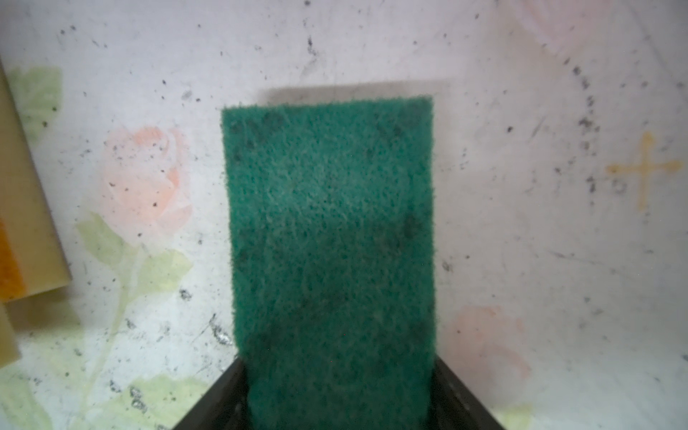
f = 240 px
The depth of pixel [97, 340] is 11cm.
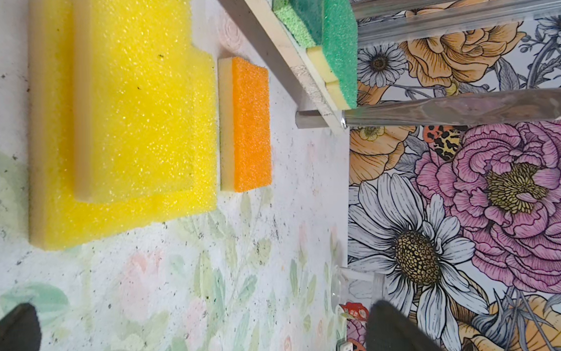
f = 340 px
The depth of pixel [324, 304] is 63cm.
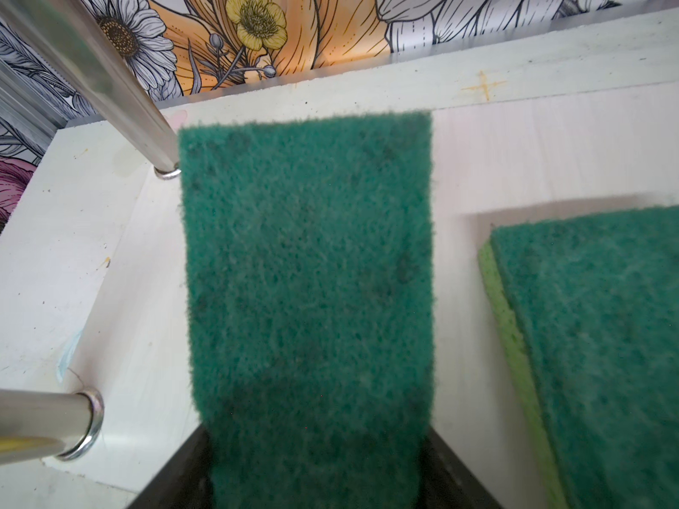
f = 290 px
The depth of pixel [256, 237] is 7cm.
